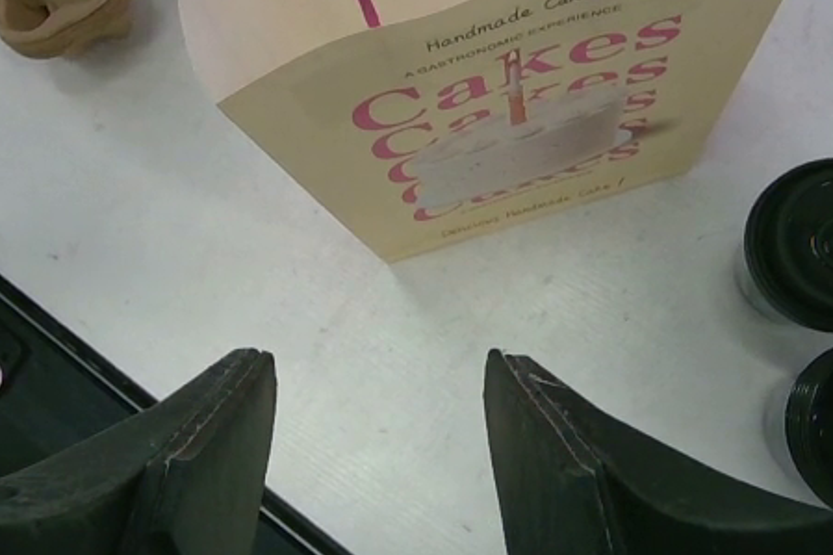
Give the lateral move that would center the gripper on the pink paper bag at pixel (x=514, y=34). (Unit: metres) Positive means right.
0.051
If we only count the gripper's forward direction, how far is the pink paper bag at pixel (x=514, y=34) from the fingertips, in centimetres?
14.0
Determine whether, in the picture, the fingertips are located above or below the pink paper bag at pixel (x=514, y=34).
below
